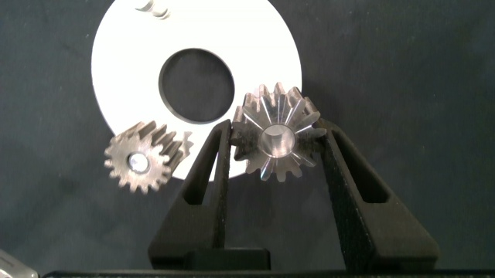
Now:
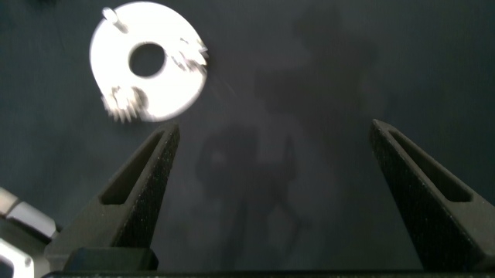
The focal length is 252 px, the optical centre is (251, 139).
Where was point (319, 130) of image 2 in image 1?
[435, 237]
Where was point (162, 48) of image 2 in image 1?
[225, 66]
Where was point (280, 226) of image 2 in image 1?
out of view
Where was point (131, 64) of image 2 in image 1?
[163, 84]
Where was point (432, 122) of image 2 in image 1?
out of view
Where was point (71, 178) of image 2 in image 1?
[58, 225]
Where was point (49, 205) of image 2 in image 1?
[28, 250]
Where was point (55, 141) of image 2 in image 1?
[33, 173]
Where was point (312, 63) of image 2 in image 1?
[474, 143]
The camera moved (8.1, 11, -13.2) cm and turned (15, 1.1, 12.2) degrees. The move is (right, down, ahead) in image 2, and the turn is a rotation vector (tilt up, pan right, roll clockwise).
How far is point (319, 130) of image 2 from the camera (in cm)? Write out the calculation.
Match in image 1: (435, 237)
Lens distortion: small
Corrected for the turn = (435, 237) rotated by (-15, -1.1, -12.2) degrees = (476, 272)
Disparity in x = 476 - 319 = 157 px
Pixels from centre = 476 - 251 = 225 px
Depth = (focal length * move right - pixels from centre * move ahead) / disparity = (252 * 8.1 - 225 * (-13.2)) / 157 = (2041.2 - (-2970)) / 157 = 5011.2 / 157 = 31.9 cm
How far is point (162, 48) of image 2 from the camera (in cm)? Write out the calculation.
Match in image 1: (225, 66)
Lens distortion: small
Corrected for the turn = (225, 66) rotated by (-15, -1.1, -12.2) degrees = (214, 141)
Disparity in y = 141 - 48 = 93 px
Pixels from centre = 141 - 139 = 2 px
Depth = (focal length * move down - pixels from centre * move ahead) / disparity = (252 * 11 - 2 * (-13.2)) / 93 = (2772 - (-26.4)) / 93 = 2798.4 / 93 = 30.1 cm
